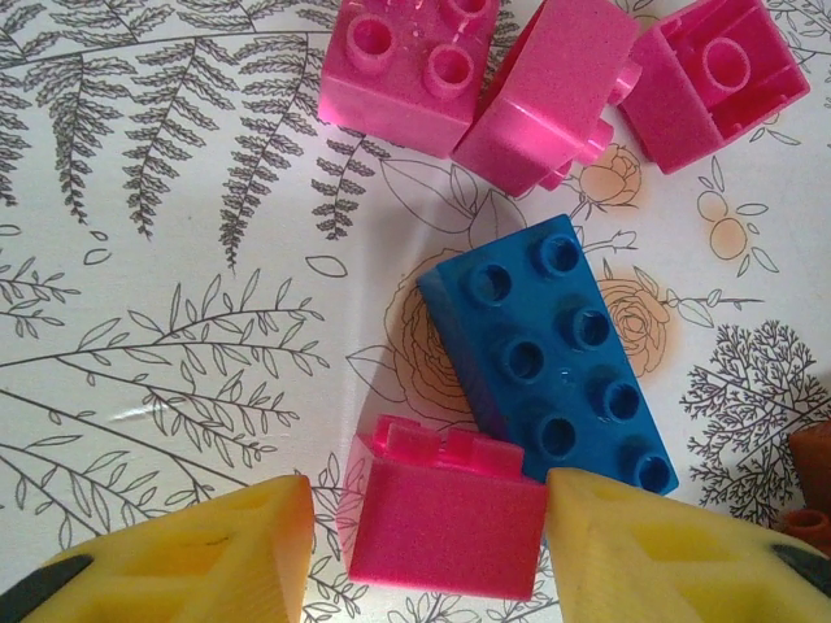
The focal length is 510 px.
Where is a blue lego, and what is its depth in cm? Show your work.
Location: (517, 308)
Edge pixels: (472, 411), (622, 349)
Span in the image = √((622 − 472)² + (411 − 349)²) = 162 px
True span ≈ 3.4 cm
Distance from the camera = focal length × true span / span in the image = 510 × 3.4 / 162 = 10.7 cm
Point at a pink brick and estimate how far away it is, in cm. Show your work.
Location: (405, 61)
Edge pixels: (330, 44), (481, 82)
Span in the image = √((481 − 330)² + (82 − 44)²) = 156 px
True span ≈ 3.1 cm
Distance from the camera = focal length × true span / span in the image = 510 × 3.1 / 156 = 10.1 cm
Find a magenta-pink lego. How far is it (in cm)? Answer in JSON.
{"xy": [717, 61], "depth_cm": 12.0}
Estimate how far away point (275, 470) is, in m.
0.11
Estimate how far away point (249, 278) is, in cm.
10.9
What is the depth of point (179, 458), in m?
0.10
